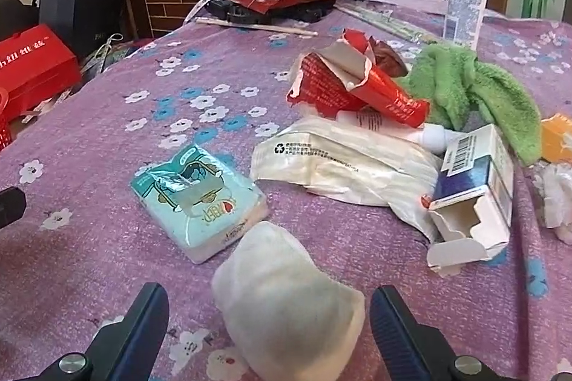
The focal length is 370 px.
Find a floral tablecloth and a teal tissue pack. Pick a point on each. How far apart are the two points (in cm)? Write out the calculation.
Floral tablecloth: pixel (94, 258), depth ≈ 20.3 cm
Teal tissue pack: pixel (197, 210), depth ≈ 19.8 cm
Offset in the image plane ≈ 7.2 cm
Depth offset = 20.3 − 19.8 = 0.5 cm
Total distance = √(offset in the image plane² + depth offset²) = √(7.2² + 0.5²) = 7.2 cm
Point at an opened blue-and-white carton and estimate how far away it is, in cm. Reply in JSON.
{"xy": [475, 192], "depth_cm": 16.1}
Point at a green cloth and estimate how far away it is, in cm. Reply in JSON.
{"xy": [475, 89], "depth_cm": 22.1}
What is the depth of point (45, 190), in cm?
25.6
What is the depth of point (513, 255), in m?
0.18
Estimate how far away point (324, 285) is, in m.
0.13
